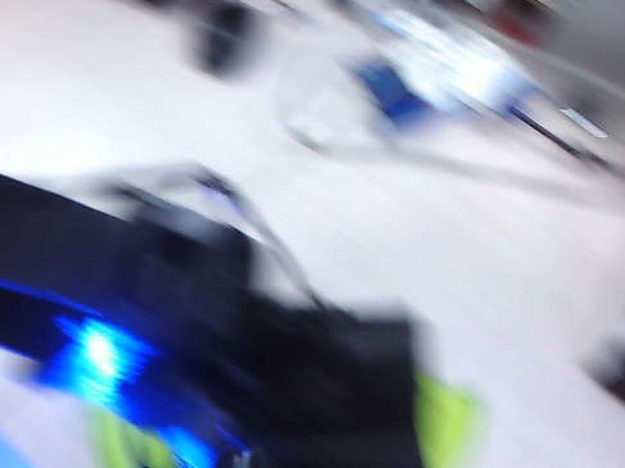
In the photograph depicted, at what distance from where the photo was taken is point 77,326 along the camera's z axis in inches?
6.15

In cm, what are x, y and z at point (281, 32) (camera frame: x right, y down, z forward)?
(-3.4, -22.2, 64.3)

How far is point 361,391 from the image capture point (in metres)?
0.218

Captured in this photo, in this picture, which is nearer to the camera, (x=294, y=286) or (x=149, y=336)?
(x=149, y=336)

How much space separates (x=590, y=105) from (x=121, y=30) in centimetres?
50.6

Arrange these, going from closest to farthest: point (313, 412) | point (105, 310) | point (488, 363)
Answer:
1. point (105, 310)
2. point (313, 412)
3. point (488, 363)

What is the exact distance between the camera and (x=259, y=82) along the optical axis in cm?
59.9

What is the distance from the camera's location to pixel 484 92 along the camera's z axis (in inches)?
23.45

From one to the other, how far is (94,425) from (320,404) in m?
0.253

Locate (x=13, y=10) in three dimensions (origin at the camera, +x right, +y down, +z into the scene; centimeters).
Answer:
(-30.7, -23.0, 59.2)

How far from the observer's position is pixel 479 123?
621 millimetres

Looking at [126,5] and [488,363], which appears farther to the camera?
[126,5]

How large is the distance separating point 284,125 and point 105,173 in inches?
6.92

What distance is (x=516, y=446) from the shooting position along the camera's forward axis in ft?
1.472

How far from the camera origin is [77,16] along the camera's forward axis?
604mm

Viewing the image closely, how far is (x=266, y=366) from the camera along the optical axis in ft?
0.675

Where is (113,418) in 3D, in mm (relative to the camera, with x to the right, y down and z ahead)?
(-132, 122, 385)

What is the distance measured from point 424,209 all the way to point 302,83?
18.6cm

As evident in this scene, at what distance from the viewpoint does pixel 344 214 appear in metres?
0.531

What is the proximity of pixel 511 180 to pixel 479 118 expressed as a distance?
0.081 metres

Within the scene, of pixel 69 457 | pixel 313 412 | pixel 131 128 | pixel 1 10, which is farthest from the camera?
pixel 1 10

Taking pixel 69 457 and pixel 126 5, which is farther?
pixel 126 5

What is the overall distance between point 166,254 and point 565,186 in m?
0.519
